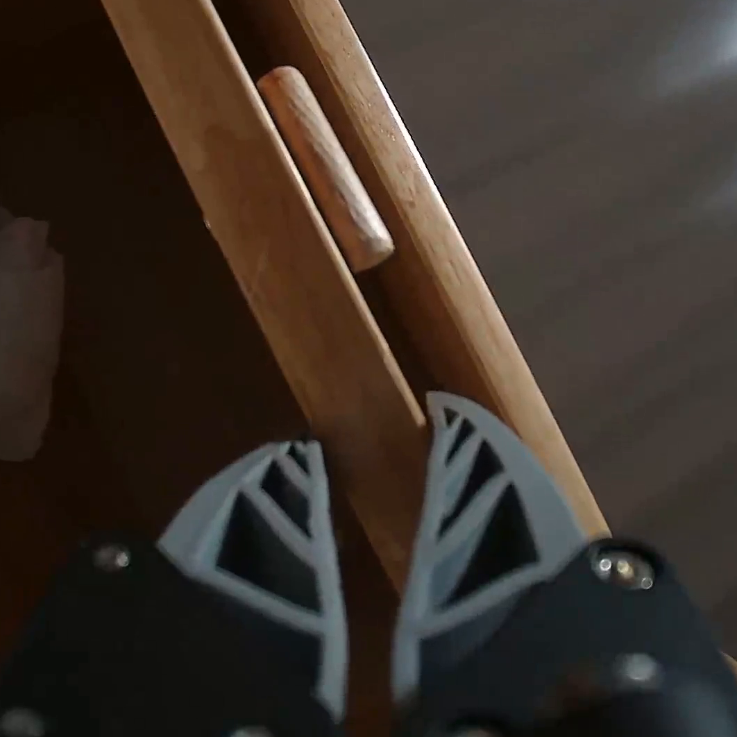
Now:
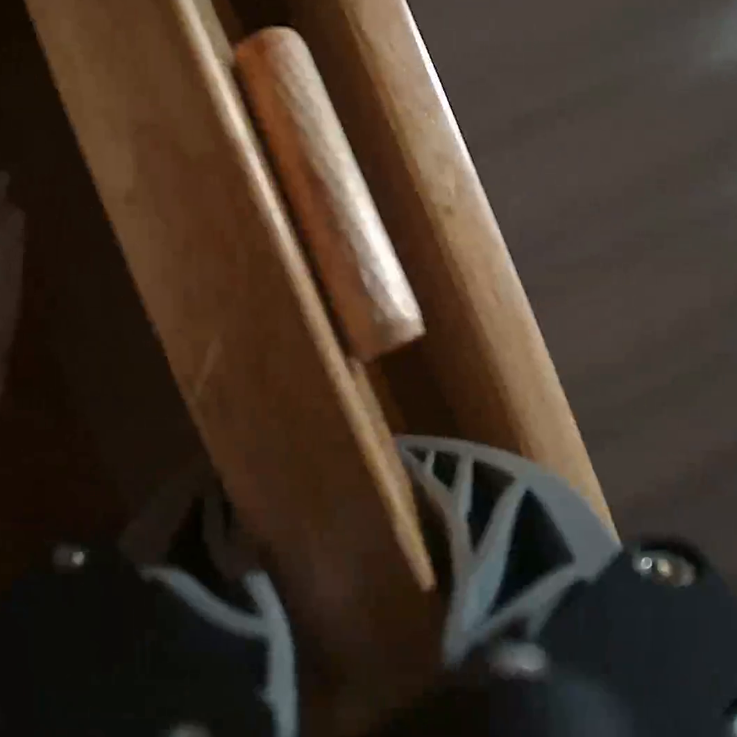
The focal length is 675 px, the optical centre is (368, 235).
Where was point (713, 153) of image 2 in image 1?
[674, 176]
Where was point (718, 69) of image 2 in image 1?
[671, 97]
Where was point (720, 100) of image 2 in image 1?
[676, 127]
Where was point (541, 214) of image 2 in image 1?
[517, 246]
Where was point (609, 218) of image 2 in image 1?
[582, 245]
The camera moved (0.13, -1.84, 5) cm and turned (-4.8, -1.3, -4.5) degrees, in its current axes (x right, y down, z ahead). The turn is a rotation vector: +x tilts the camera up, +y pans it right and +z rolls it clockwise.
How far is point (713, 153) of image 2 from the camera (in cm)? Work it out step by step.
In image 1: (674, 176)
Lens distortion: too large to triangulate
Estimated depth ≈ 104.9 cm
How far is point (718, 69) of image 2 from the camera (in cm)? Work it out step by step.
In image 1: (671, 97)
Lens distortion: too large to triangulate
Estimated depth ≈ 105.5 cm
